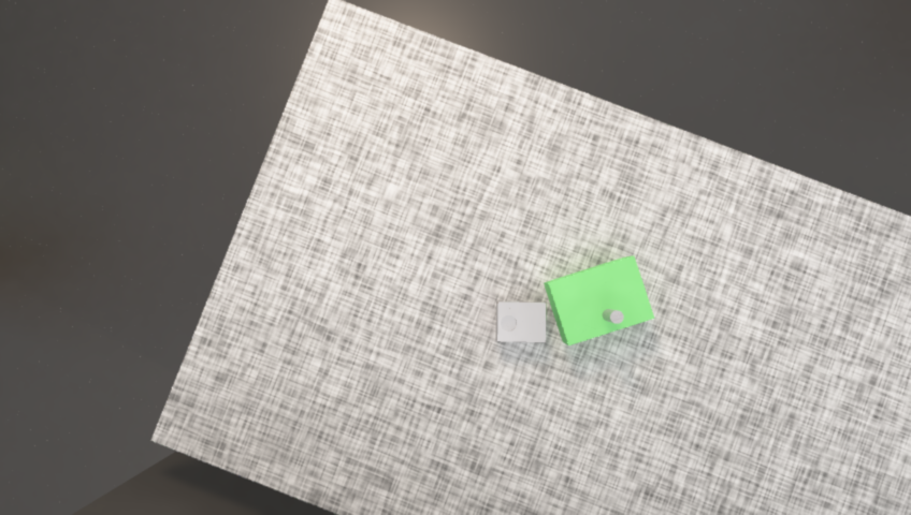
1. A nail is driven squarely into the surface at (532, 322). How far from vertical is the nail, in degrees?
~0°.
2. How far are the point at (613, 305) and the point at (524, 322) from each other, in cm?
~15.2 centimetres.
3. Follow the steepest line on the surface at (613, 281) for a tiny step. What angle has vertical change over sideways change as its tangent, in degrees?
~0°.
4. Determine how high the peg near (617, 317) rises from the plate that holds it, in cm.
~5.3 centimetres.
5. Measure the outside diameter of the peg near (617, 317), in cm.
~2.1 centimetres.
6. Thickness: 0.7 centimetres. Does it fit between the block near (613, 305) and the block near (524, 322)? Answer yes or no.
Yes.
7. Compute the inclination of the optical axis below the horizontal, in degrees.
~88°.
